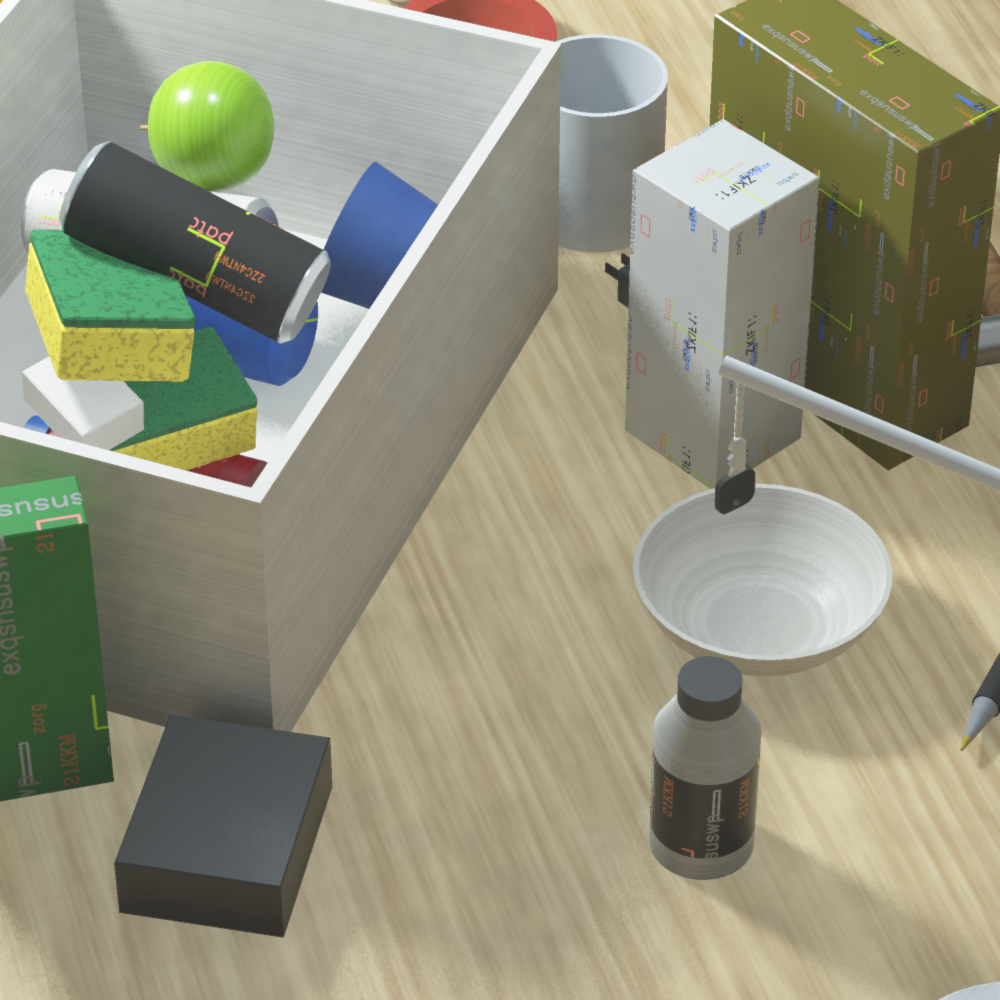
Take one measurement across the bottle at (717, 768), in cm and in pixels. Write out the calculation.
Actual span ~ 5.0 cm
Edges: (652, 765), (758, 770)
Span in pixels = sqrt((758 - 652)**2 + (770 - 765)**2) = 106 px
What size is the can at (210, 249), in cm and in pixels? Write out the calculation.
Actual span ~ 13.9 cm
Edges: (72, 179), (315, 303)
Span in pixels = sqrt((315 - 72)**2 + (303 - 179)**2) = 273 px
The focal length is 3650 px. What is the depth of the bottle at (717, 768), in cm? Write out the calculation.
Distance = focal length * actual span / span in pixels = 3650 * 5.0 / 106 = 172.2 cm
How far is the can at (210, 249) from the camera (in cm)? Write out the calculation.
Distance = focal length * actual span / span in pixels = 3650 * 13.9 / 273 = 185.8 cm
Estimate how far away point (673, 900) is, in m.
1.739
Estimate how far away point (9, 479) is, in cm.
175.1
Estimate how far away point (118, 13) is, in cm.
206.7
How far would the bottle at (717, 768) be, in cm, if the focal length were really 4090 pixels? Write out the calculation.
Distance = focal length * actual span / span in pixels = 4090 * 5.0 / 106 = 192.9 cm
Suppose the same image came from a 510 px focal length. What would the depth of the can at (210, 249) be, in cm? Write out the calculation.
Distance = focal length * actual span / span in pixels = 510 * 13.9 / 273 = 26.0 cm
